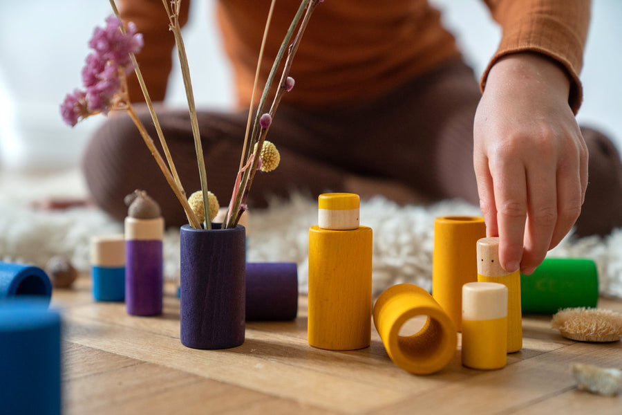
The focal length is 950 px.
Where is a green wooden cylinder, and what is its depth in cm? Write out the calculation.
Position in the image: (560, 286)
Endpoints: (520, 297), (598, 276)
Size in the image = √((598 − 520)² + (297 − 276)²) = 81 px
Actual size ≈ 5.8 cm
Depth = focal length × actual size ÷ size in the image = 950 × 5.8 ÷ 81 = 68.0 cm
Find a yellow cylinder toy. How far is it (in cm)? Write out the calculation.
Position in the image: (339, 276)
Endpoints: (339, 193), (339, 349)
Size in the image = 349 − 193 = 156 px
Actual size ≈ 9.7 cm
Depth = focal length × actual size ÷ size in the image = 950 × 9.7 ÷ 156 = 59.1 cm
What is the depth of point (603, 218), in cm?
86.5
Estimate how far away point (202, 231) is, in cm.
57.5
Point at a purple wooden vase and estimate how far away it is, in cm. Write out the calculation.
Position in the image: (213, 287)
Endpoints: (211, 348), (214, 223)
Size in the image = √((214 − 211)² + (348 − 223)²) = 125 px
Actual size ≈ 7.6 cm
Depth = focal length × actual size ÷ size in the image = 950 × 7.6 ÷ 125 = 57.8 cm
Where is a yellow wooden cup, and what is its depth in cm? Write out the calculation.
Position in the image: (421, 342)
Endpoints: (387, 289), (441, 368)
Size in the image = √((441 − 387)² + (368 − 289)²) = 96 px
Actual size ≈ 5.6 cm
Depth = focal length × actual size ÷ size in the image = 950 × 5.6 ÷ 96 = 55.4 cm
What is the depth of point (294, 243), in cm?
86.0
